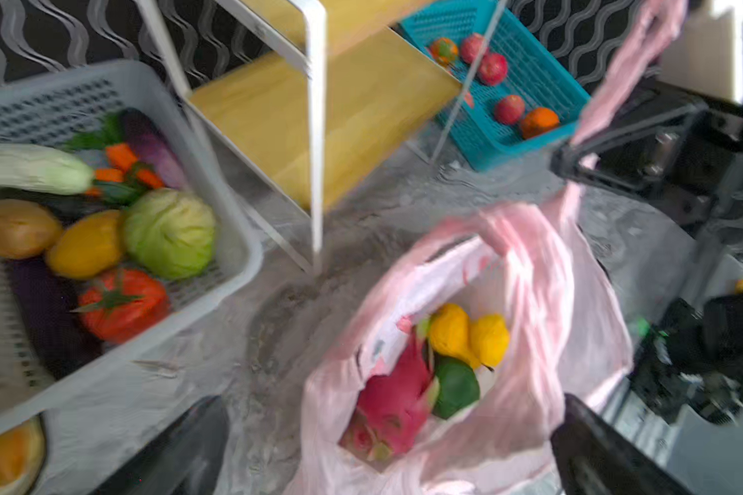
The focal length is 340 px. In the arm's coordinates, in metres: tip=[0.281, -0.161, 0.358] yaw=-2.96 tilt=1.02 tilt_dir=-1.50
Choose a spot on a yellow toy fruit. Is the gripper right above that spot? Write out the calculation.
Yellow toy fruit: pixel (456, 346)
Going straight down, the gripper lands at: (334, 437)
Gap right in the image ~ 0.121 m
Gap up in the image ~ 0.078 m
Image right, in the arm's axes = (cos(yaw), sin(yaw)) = (cos(-2.96), sin(-2.96)) = (-0.984, -0.181)
Image up, in the arm's axes = (-sin(yaw), cos(yaw)) = (0.181, -0.984)
Move = gap right * image right + gap up * image up = 0.121 * (-0.984, -0.181) + 0.078 * (0.181, -0.984) = (-0.105, -0.099) m
Goal = tip + move = (0.281, -0.161) + (-0.105, -0.099) = (0.176, -0.260) m
Length of the move = sqrt((-0.105)**2 + (-0.099)**2) = 0.144 m
Lined up (within 0.02 m)? 0.144 >= 0.02, so no
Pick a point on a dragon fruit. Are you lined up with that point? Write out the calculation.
Dragon fruit: pixel (396, 399)
Going straight down, the gripper lands at: (334, 437)
Gap right in the image ~ 0.055 m
Gap up in the image ~ 0.030 m
Image right, in the arm's axes = (cos(yaw), sin(yaw)) = (cos(-2.96), sin(-2.96)) = (-0.984, -0.181)
Image up, in the arm's axes = (-sin(yaw), cos(yaw)) = (0.181, -0.984)
Move = gap right * image right + gap up * image up = 0.055 * (-0.984, -0.181) + 0.030 * (0.181, -0.984) = (-0.049, -0.039) m
Goal = tip + move = (0.281, -0.161) + (-0.049, -0.039) = (0.232, -0.200) m
Length of the move = sqrt((-0.049)**2 + (-0.039)**2) = 0.063 m
Lined up (within 0.02 m)? 0.063 >= 0.02, so no
